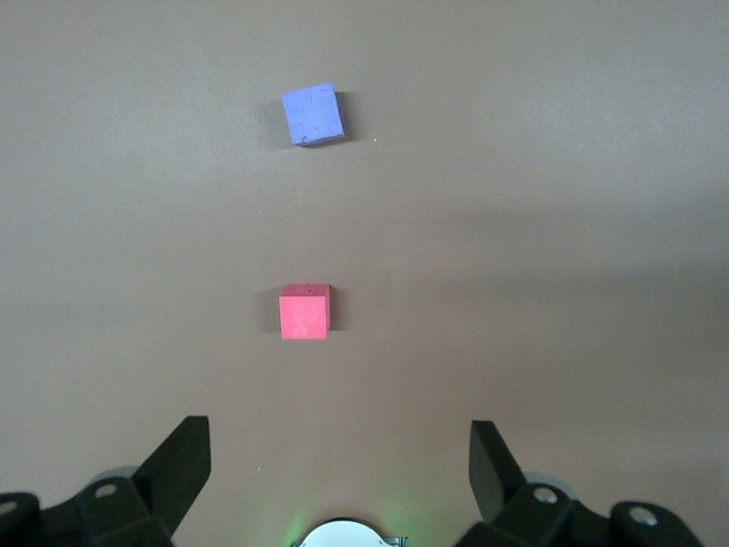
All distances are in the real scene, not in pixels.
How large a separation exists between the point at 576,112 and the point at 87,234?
2.235 ft

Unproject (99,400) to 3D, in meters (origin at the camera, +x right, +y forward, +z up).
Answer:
(-0.410, 0.668, -0.187)

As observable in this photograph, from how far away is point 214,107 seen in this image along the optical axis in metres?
0.57

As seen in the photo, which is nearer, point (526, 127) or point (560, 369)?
point (526, 127)

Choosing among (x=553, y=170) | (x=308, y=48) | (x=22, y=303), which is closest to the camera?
(x=308, y=48)

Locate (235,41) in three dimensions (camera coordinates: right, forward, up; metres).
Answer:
(-0.167, 0.549, 0.297)

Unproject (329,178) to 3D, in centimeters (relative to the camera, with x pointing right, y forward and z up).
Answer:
(-5.1, 59.2, 13.4)

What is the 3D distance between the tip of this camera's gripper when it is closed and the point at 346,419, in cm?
53.8

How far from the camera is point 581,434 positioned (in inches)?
27.09

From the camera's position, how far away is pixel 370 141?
0.58 metres

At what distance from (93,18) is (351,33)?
0.32 meters

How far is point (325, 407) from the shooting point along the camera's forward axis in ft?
2.21

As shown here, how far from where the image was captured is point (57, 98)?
1.848 ft

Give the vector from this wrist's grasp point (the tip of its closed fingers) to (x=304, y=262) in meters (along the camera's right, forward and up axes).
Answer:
(-0.078, 0.455, 0.084)

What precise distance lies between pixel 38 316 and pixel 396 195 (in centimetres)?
54.5

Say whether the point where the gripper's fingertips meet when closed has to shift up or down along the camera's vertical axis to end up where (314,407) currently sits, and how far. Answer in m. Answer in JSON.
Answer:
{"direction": "down", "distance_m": 0.135}

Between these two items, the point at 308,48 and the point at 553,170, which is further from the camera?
the point at 553,170

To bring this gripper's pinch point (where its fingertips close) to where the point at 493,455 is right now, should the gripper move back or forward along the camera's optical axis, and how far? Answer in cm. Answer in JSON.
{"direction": "back", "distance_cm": 3.9}

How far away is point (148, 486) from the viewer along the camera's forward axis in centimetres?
11.4

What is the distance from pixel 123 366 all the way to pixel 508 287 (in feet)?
1.90

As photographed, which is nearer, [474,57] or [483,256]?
[474,57]

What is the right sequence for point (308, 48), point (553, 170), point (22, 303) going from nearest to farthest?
point (308, 48) < point (553, 170) < point (22, 303)

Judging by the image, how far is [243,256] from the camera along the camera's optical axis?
0.62 meters

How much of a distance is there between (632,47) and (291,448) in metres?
0.73

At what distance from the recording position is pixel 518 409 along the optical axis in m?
0.68

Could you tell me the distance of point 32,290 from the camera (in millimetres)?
624

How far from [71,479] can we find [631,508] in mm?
850
